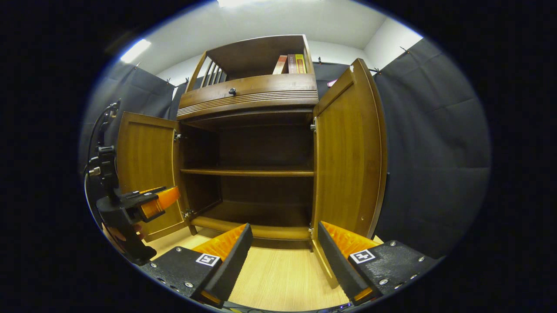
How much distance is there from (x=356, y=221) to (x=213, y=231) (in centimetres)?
66.3

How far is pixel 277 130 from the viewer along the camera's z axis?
2.453 ft

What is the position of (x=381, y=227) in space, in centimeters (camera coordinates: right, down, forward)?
(84.0, 62.7, 77.9)

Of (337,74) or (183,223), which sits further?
(337,74)

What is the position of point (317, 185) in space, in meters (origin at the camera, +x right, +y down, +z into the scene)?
(0.106, 0.083, 0.374)

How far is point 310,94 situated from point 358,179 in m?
0.329

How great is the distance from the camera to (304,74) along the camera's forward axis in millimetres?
378

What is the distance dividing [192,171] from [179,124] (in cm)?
22.6

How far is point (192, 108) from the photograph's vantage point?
41.6cm

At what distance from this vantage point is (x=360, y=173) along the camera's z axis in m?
0.160

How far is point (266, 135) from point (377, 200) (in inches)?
27.34

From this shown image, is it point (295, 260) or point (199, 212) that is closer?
point (295, 260)

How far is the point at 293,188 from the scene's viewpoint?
0.751 meters

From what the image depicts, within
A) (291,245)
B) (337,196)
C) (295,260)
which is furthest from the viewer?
(291,245)

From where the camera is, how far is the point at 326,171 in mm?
309

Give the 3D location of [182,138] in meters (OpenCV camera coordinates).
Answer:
(-0.398, -0.099, 0.461)

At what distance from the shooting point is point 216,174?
424 millimetres

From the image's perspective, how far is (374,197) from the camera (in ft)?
0.409

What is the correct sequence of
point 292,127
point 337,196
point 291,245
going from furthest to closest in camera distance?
point 292,127, point 291,245, point 337,196

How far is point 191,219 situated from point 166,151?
0.349 m

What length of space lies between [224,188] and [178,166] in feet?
1.321

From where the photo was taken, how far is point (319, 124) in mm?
351
